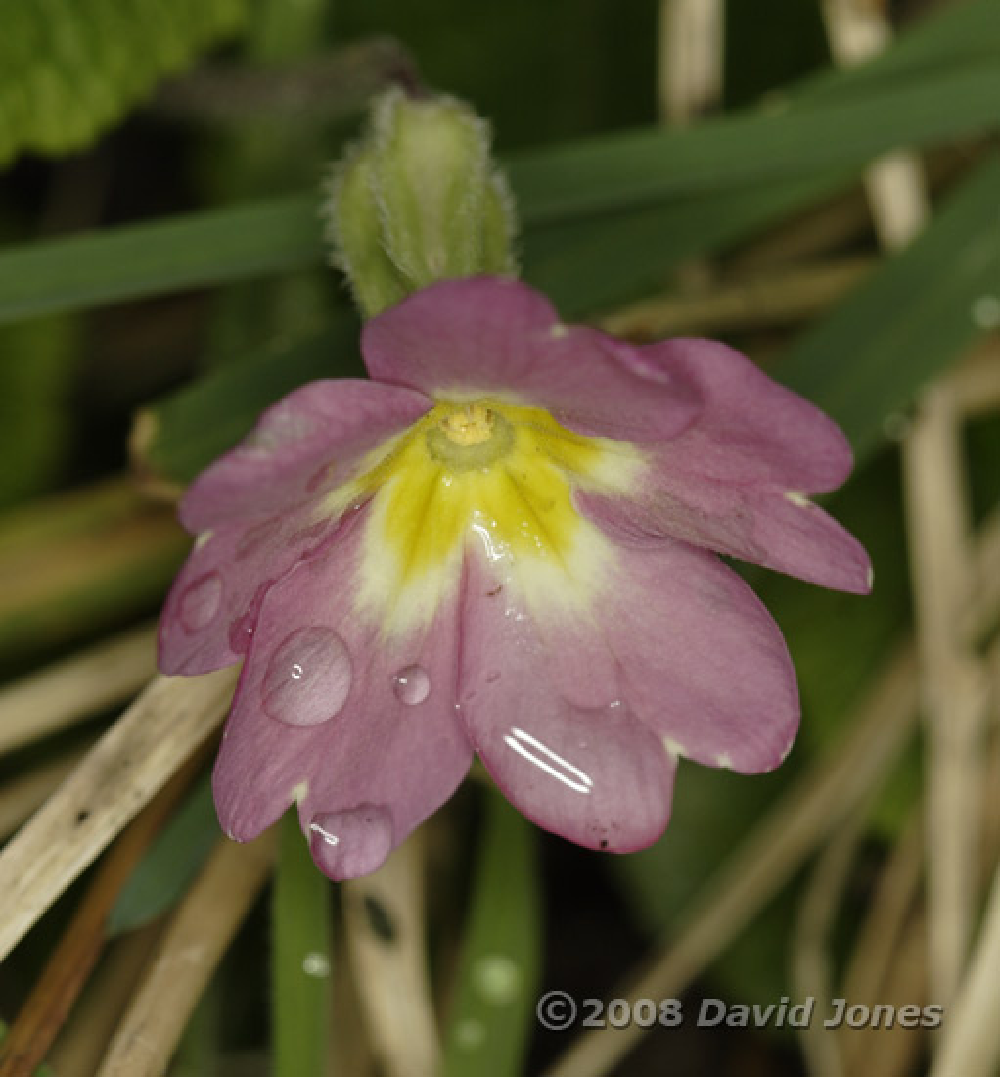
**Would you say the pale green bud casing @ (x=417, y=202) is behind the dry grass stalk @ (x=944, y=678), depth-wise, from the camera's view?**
no

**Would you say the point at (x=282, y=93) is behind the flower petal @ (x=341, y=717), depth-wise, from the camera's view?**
yes

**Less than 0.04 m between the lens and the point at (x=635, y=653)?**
no

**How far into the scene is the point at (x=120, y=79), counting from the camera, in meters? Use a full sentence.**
The point at (x=120, y=79) appears at a camera distance of 0.117 m.

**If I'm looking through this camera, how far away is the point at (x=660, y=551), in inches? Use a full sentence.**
From where the picture was taken, the point at (x=660, y=551) is about 3.7 in away.

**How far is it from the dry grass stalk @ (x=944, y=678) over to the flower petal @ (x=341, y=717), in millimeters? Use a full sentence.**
The Euclidean distance from the dry grass stalk @ (x=944, y=678) to the flower petal @ (x=341, y=717) measures 39 mm.

